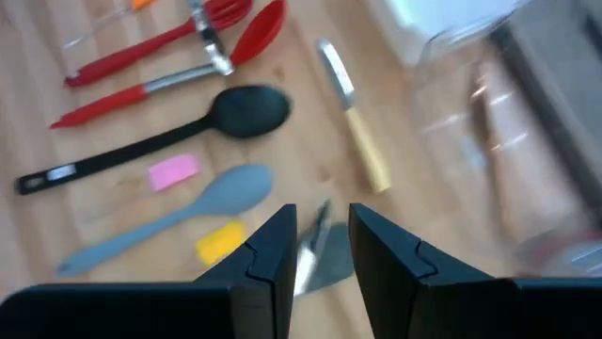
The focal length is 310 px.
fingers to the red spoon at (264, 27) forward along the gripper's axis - 30.7 centimeters
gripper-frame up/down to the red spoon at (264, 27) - up by 8.5 centimeters
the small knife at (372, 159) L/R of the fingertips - right
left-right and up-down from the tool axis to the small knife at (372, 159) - right by 7.7 centimeters and down by 6.4 centimeters
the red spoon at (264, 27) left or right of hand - left
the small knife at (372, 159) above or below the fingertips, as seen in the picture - above
